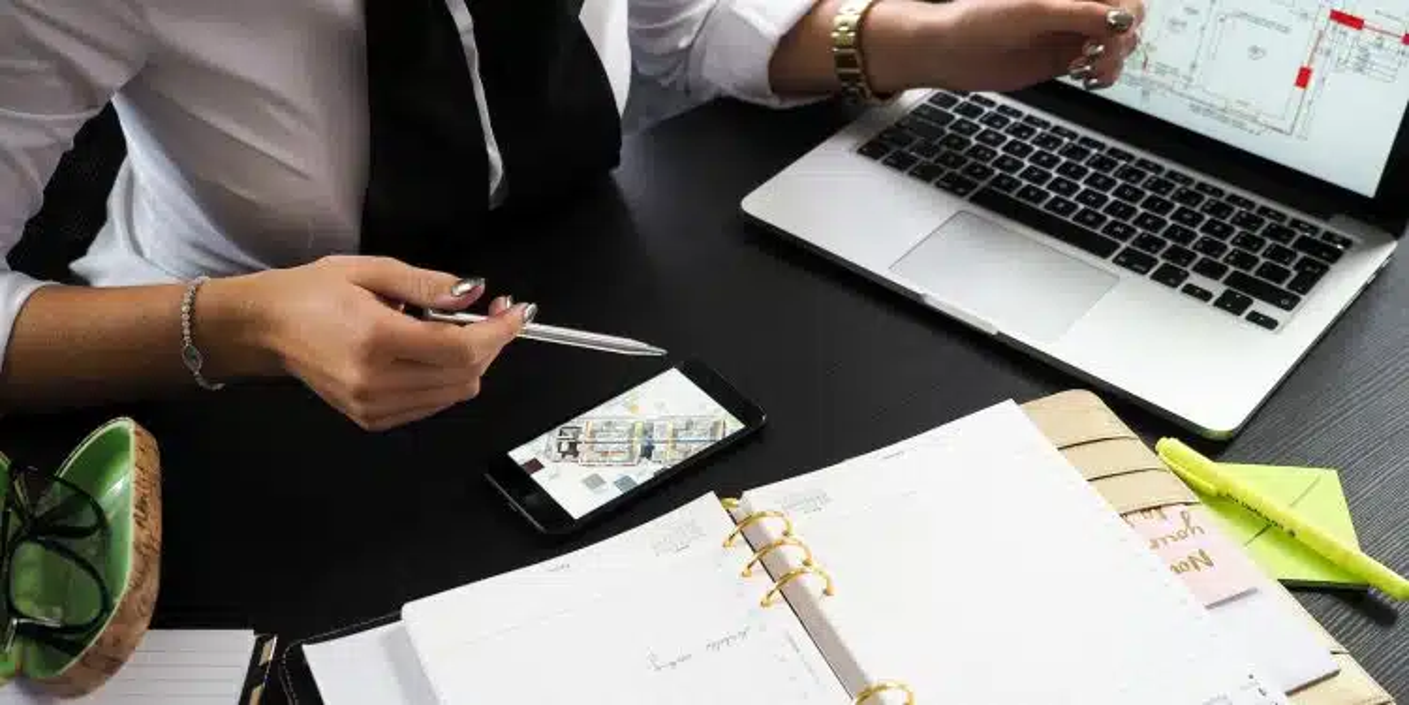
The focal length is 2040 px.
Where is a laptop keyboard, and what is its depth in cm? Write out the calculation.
Location: (1114, 203)
Endpoints: (893, 125), (1317, 282)
Size in the image = sqrt((1317 - 893)^2 + (282 - 125)^2) = 452 px
True size ≈ 23.7 cm
Distance = focal length * true size / size in the image = 2040 * 23.7 / 452 = 107.0 cm
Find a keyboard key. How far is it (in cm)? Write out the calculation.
Location: (1045, 222)
Endpoints: (974, 194), (1114, 250)
Size in the image = sqrt((1114 - 974)^2 + (250 - 194)^2) = 151 px
True size ≈ 7.9 cm
Distance = focal length * true size / size in the image = 2040 * 7.9 / 151 = 106.7 cm
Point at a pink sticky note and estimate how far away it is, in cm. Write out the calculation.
Location: (1195, 551)
Endpoints: (1133, 512), (1246, 591)
Size in the image = sqrt((1246 - 1133)^2 + (591 - 512)^2) = 138 px
True size ≈ 5.9 cm
Distance = focal length * true size / size in the image = 2040 * 5.9 / 138 = 87.2 cm
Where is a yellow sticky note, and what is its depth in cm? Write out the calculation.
Location: (1278, 544)
Endpoints: (1223, 467), (1364, 583)
Size in the image = sqrt((1364 - 1223)^2 + (583 - 467)^2) = 183 px
True size ≈ 8.1 cm
Distance = focal length * true size / size in the image = 2040 * 8.1 / 183 = 90.3 cm
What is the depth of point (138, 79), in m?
1.01
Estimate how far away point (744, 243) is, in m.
1.09
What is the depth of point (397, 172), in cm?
104.2
